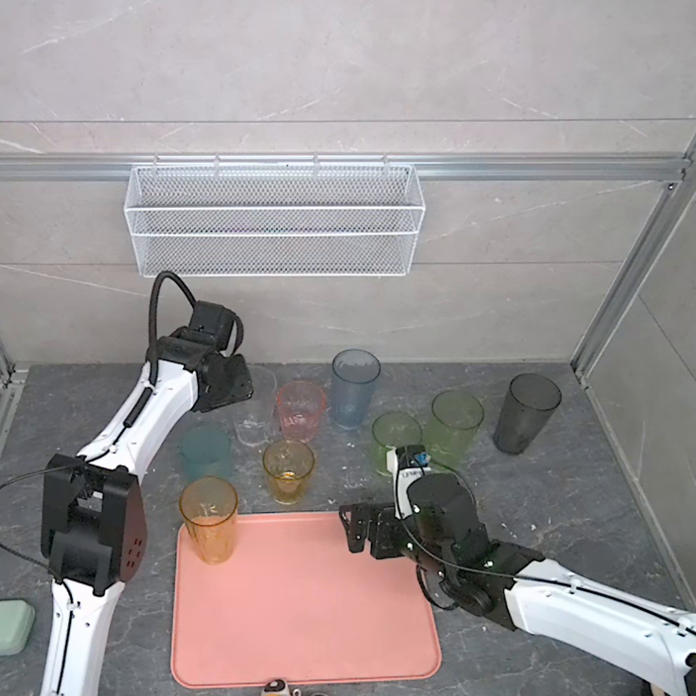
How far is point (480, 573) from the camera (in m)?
0.64
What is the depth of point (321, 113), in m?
0.89
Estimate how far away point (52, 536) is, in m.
0.62
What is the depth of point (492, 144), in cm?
93.7
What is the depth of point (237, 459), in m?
1.09
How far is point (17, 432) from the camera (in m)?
1.14
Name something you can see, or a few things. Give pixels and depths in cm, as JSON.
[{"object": "clear glass", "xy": [251, 434], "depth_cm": 109.4}, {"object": "blue tall glass", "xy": [354, 377], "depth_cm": 103.4}, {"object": "pink plastic tray", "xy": [291, 591], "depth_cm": 92.7}, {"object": "dark grey glass", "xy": [532, 398], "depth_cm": 100.5}, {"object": "pink glass", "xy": [301, 405], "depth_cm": 110.9}, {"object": "tall green glass", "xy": [455, 419], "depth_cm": 99.8}]
